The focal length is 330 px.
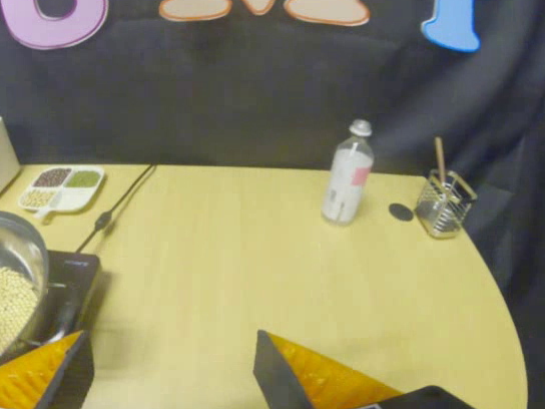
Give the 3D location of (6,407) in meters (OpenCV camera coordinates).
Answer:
(-0.073, 0.072, 0.053)

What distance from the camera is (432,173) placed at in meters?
0.587

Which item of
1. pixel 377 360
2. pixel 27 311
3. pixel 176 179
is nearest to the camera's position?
pixel 27 311

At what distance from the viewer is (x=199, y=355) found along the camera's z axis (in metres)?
0.334

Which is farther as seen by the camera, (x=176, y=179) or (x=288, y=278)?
(x=176, y=179)

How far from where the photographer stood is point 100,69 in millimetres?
493

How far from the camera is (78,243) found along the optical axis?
44.4cm

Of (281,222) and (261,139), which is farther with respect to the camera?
(261,139)

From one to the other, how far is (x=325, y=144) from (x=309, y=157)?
0.048 meters

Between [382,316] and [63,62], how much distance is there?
73.1 centimetres

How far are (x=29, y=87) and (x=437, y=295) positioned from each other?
0.864 m

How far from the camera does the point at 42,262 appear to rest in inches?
10.23

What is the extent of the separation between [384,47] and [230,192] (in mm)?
450

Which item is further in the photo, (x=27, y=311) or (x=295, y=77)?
(x=295, y=77)

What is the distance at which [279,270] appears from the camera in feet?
1.531

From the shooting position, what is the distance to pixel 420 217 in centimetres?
60.3

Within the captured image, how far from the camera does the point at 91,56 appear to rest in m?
0.471

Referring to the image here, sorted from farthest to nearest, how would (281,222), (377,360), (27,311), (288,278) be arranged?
(281,222)
(288,278)
(377,360)
(27,311)

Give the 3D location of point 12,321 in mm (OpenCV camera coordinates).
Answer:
(-270, 149, 242)

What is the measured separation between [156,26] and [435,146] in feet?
2.153

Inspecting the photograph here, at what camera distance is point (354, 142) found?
48.9cm

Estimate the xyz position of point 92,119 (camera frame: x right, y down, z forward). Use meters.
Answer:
(-0.354, -0.202, 0.559)

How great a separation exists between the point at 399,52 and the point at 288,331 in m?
0.584
